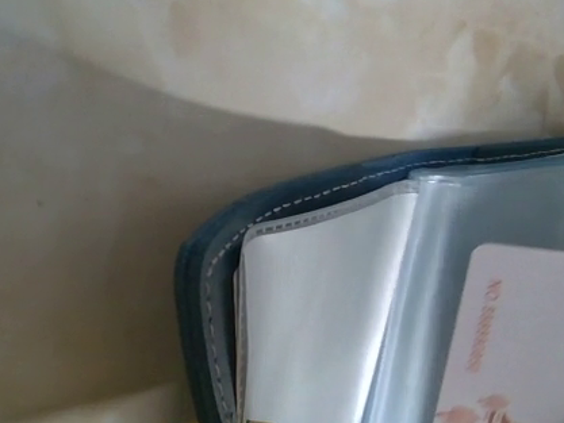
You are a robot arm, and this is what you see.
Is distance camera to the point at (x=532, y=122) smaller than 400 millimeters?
Yes.
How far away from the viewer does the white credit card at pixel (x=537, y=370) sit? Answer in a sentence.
Its depth is about 131 millimeters.
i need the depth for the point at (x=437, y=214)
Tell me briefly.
Maybe 124 millimeters.
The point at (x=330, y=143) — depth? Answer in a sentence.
It's about 111 millimeters away.
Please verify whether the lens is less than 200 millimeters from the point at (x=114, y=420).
Yes.
